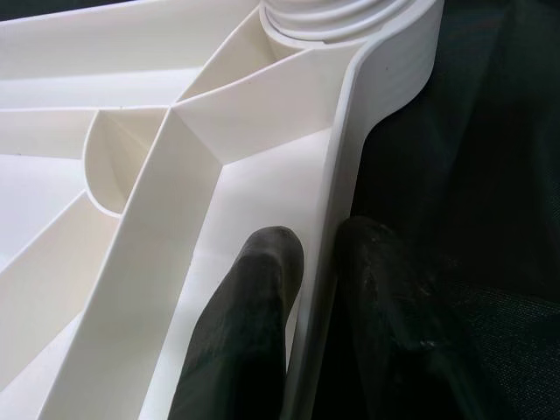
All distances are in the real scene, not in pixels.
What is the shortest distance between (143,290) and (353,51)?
0.103 metres

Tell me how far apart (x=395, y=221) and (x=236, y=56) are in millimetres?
98

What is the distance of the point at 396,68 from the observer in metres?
0.113

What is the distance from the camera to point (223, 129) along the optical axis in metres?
0.142

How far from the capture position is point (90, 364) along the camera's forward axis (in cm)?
10.5

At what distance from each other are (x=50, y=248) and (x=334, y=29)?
0.440 feet

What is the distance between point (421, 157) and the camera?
129 mm

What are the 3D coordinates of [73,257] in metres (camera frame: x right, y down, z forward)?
(-0.087, 0.019, 0.145)

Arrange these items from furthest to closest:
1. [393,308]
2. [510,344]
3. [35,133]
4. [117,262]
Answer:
1. [35,133]
2. [117,262]
3. [510,344]
4. [393,308]

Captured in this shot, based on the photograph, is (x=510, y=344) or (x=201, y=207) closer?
(x=510, y=344)

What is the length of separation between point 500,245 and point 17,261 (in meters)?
0.170

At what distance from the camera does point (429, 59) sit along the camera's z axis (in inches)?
4.96

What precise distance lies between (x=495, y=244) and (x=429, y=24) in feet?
0.227

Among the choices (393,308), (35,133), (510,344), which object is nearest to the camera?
(393,308)

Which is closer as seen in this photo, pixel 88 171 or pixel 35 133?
pixel 88 171

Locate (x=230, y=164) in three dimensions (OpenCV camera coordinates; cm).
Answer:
(-2.4, -2.2, 15.9)

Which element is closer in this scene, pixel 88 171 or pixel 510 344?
pixel 510 344

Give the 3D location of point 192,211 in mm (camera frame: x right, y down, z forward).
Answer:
(-38, 0, 144)

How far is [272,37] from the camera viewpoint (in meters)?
0.126

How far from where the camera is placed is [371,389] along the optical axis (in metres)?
0.061

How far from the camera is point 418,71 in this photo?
12.5cm

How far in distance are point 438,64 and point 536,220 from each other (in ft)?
0.246

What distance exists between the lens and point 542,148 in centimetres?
11.6
